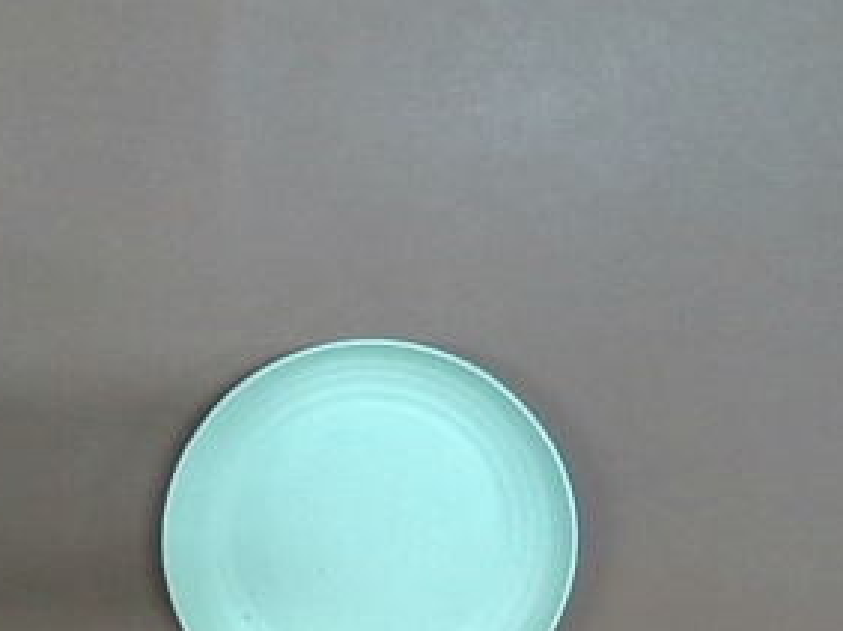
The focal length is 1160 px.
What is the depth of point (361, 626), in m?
0.65
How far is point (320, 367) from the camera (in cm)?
61.5
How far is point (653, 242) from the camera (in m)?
0.61
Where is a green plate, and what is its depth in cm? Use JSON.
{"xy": [370, 540], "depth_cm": 64.0}
